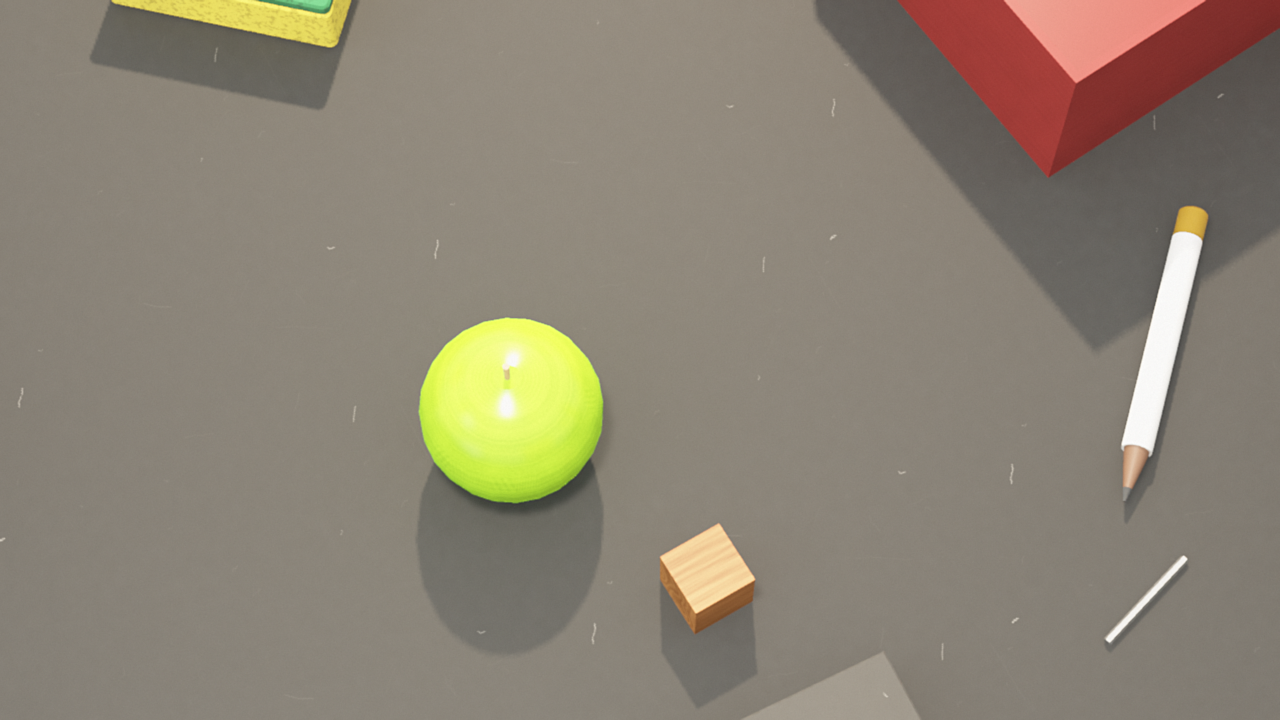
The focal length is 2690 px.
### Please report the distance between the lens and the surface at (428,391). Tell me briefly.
Somewhere near 101.1 centimetres.

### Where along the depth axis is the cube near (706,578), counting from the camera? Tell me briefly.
Around 100.5 centimetres.

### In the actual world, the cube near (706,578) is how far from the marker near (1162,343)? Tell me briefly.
Somewhere around 20.8 centimetres.

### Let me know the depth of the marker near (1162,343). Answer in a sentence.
It's roughly 105.8 centimetres from the lens.

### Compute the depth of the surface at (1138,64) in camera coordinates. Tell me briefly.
Approximately 105.6 centimetres.

